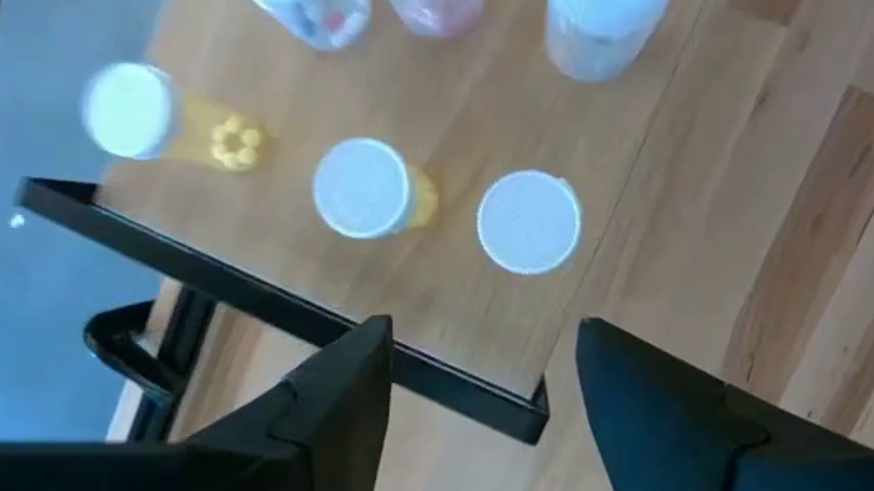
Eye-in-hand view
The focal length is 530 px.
By how much, and which way, is the white-capped yellow bottle at pixel [151, 120] off to the side of the gripper? Give it in centimeters.
From here, 9.5 cm to the left.
how much further forward from the fingertips to the white-capped yellow bottle at pixel [151, 120]
Give it in centimeters.
5.5 cm ahead.
